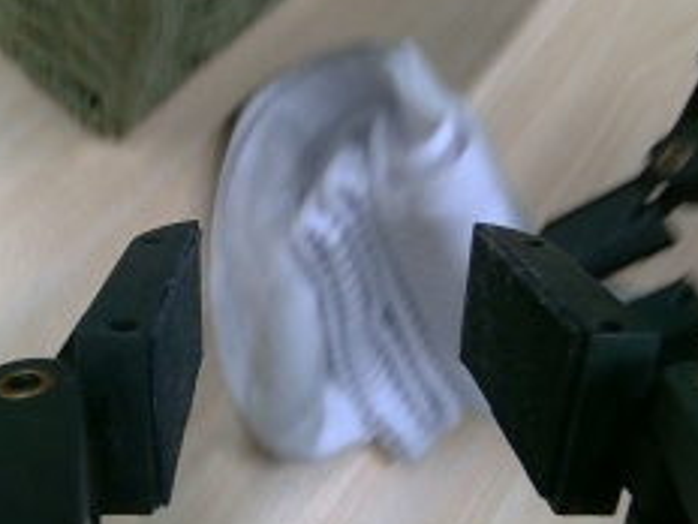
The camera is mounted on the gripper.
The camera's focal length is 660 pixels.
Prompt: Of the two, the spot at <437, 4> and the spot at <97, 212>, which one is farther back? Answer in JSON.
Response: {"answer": "spot at <437, 4>"}

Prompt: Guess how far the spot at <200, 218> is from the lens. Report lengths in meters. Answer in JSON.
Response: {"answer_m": 0.164}

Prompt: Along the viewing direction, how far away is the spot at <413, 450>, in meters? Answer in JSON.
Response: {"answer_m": 0.162}

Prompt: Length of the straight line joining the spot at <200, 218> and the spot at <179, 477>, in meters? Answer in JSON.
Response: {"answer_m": 0.063}

